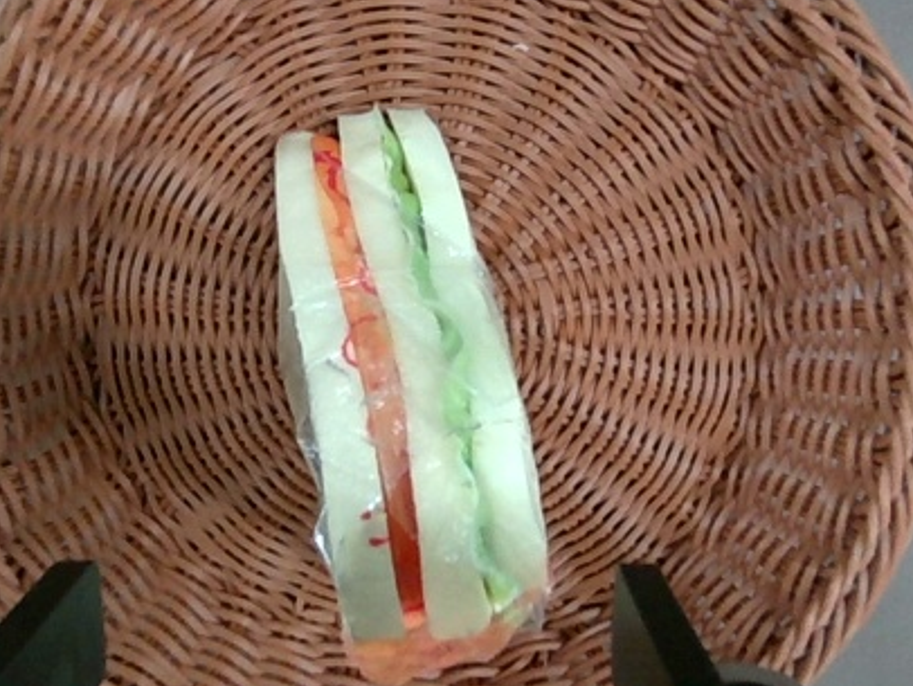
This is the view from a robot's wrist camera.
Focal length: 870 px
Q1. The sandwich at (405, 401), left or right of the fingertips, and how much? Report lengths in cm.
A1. Right 0.7 centimetres

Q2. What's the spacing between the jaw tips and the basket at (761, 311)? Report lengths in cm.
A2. 16.9 centimetres

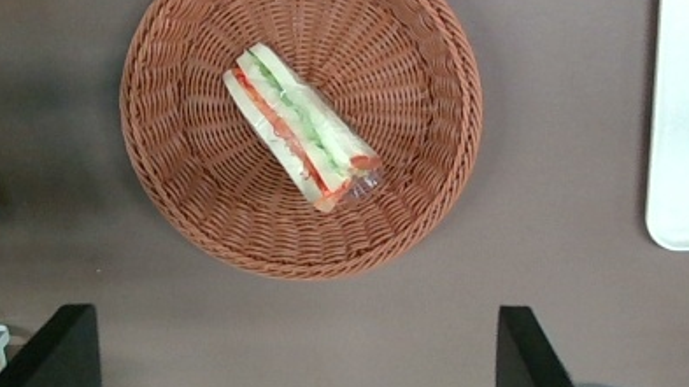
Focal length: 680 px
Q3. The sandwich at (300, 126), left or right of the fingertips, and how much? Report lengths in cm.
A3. Left 2.6 centimetres

